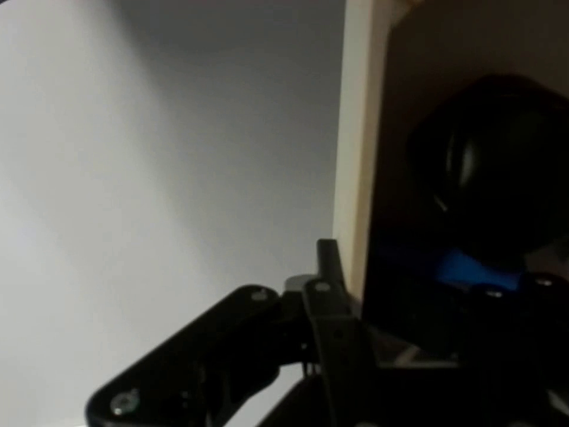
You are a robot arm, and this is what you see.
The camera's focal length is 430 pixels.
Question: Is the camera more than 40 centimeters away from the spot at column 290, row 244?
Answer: no

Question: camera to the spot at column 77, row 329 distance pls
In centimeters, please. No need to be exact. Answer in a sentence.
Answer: The spot at column 77, row 329 lies at roughly 30 centimeters from the camera.

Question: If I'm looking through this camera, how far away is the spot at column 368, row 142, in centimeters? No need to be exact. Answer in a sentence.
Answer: The distance between the lens and the spot at column 368, row 142 is 11 centimeters.

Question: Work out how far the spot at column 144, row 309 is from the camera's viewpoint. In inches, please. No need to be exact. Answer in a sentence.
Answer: The depth of the spot at column 144, row 309 is 12 inches.

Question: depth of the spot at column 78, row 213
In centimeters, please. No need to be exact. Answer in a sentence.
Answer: The spot at column 78, row 213 is at a depth of 27 centimeters.

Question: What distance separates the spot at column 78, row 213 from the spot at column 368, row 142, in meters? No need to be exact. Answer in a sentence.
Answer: The Euclidean distance from the spot at column 78, row 213 to the spot at column 368, row 142 measures 0.22 meters.

